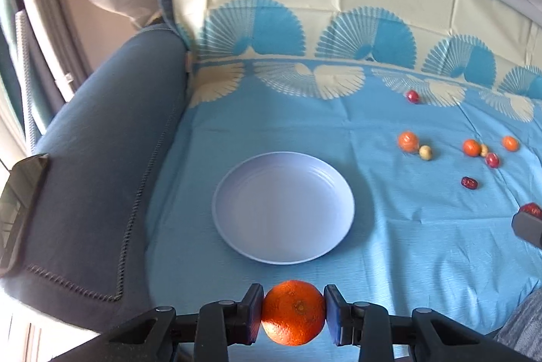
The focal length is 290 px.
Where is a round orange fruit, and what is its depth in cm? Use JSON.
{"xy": [294, 312], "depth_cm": 12.6}
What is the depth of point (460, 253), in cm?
37.6
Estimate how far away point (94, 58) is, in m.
0.710
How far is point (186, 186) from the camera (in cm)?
42.6
